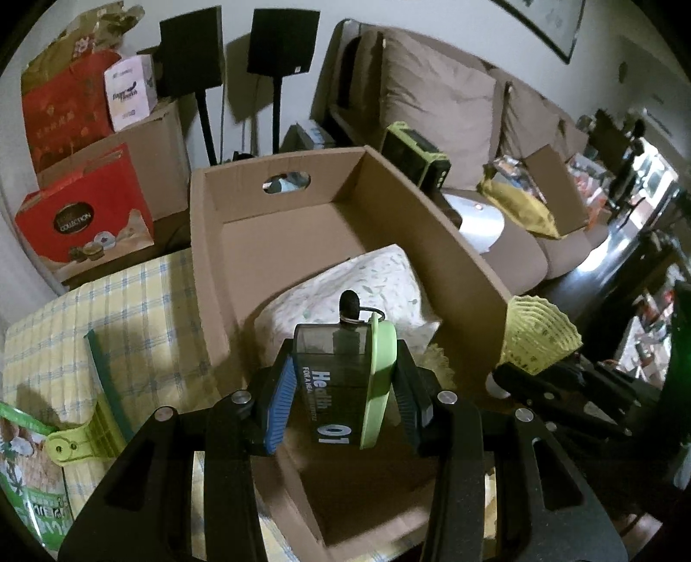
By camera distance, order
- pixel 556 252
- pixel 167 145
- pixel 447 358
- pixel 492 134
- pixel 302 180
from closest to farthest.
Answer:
1. pixel 447 358
2. pixel 302 180
3. pixel 167 145
4. pixel 556 252
5. pixel 492 134

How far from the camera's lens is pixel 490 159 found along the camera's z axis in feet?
2.958

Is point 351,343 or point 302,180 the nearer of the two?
point 351,343

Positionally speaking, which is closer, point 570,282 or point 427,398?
point 427,398

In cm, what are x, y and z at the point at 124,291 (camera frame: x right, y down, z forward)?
(-26.5, 1.5, 24.2)

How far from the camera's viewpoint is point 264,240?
12.55 inches

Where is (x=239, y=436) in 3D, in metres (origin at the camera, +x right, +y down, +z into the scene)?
(-0.028, 0.042, 0.058)

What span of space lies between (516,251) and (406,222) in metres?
0.634

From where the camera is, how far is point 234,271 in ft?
0.936

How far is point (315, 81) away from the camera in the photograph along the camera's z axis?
78.8 centimetres

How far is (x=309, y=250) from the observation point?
31.9cm

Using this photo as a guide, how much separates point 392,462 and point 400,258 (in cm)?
19.6

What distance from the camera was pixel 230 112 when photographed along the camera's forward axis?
75.6cm

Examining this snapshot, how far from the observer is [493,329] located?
0.218 m

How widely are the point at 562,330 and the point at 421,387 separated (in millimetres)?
123

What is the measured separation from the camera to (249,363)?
0.222 m

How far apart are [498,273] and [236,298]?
0.655 metres
